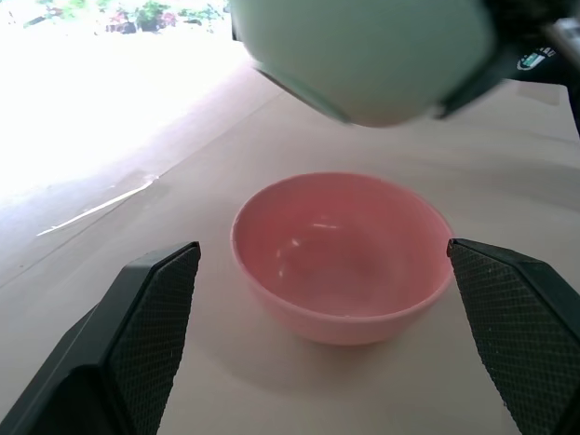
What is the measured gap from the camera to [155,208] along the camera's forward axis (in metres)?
0.336

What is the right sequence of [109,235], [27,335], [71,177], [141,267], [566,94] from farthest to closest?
[566,94] > [71,177] > [109,235] > [27,335] > [141,267]

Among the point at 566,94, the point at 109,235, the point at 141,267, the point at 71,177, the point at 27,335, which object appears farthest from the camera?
the point at 566,94

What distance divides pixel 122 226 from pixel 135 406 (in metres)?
0.280

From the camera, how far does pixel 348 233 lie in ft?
0.942

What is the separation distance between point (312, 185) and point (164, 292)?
0.202 meters

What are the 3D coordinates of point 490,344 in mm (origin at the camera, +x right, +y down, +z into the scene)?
(45, 29, 82)

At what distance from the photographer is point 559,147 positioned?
0.422 metres

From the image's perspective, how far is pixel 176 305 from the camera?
8.2 cm

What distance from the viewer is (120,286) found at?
7.2 cm

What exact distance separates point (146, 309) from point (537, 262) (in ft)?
0.260

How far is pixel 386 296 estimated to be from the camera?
0.245m

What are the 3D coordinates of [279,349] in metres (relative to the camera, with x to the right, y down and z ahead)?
(-0.006, 0.079, 0.218)

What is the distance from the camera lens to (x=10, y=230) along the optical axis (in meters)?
0.313

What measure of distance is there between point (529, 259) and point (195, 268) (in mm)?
79

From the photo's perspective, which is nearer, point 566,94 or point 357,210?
point 357,210

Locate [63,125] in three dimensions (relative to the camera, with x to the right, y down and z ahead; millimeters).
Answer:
(-296, -121, 478)

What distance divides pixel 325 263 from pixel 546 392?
20.6 centimetres

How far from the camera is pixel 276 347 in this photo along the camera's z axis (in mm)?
220

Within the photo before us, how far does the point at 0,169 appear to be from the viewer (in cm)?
39.3

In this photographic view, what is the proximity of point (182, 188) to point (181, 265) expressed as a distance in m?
0.286

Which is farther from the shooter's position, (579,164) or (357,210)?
(579,164)

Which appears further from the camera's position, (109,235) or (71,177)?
(71,177)
